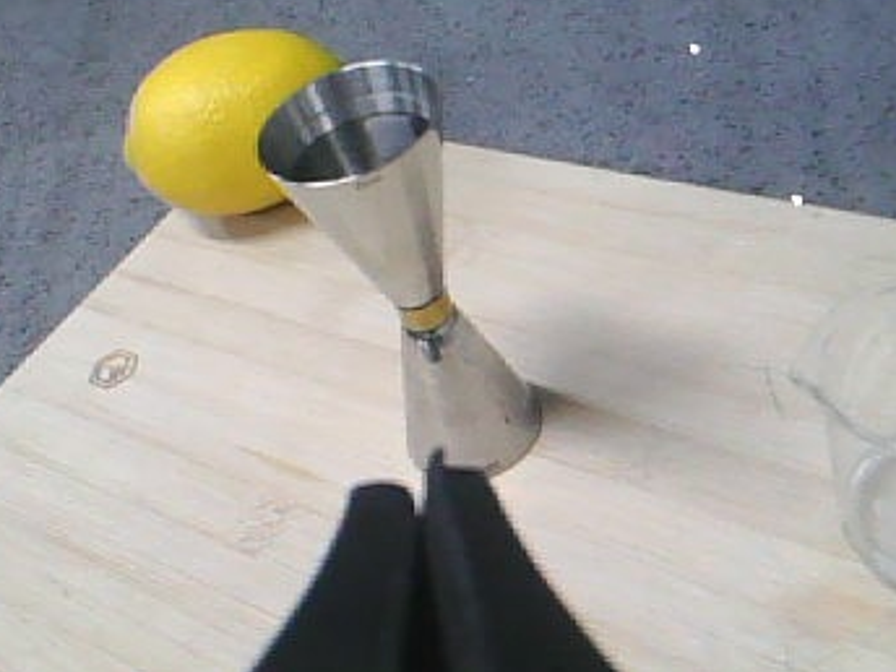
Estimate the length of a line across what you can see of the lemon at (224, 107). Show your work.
True span ≈ 7.0 cm
Endpoints: (181, 208), (259, 28)
Span in pixels = √((259 − 181)² + (208 − 28)²) = 196 px
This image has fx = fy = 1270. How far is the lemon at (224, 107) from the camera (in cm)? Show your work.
Depth = focal length × true span / span in pixels = 1270 × 7.0 / 196 = 45.4 cm
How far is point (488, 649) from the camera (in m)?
0.084
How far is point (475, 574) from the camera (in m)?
0.093
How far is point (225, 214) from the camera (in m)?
0.470
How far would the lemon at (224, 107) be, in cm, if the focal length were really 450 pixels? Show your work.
Depth = focal length × true span / span in pixels = 450 × 7.0 / 196 = 16.1 cm
